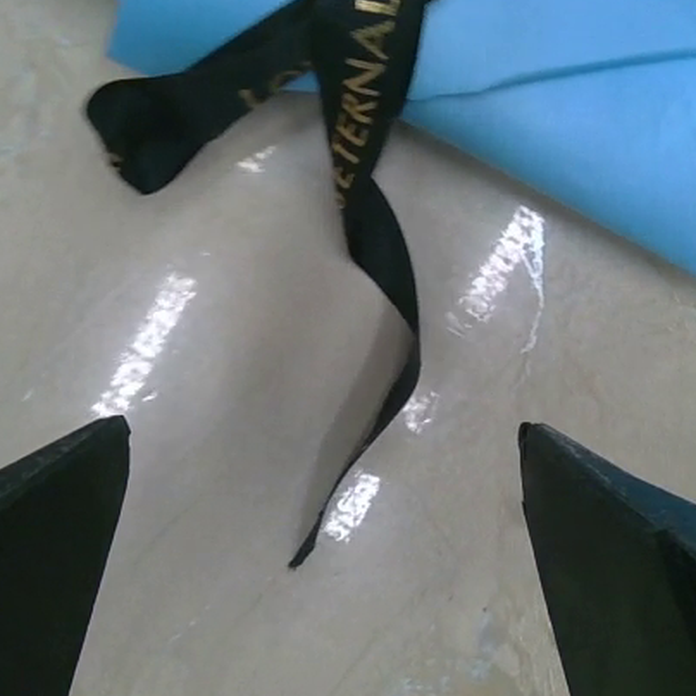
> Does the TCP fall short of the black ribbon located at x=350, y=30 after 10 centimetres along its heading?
No.
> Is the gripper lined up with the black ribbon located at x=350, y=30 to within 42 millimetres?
No.
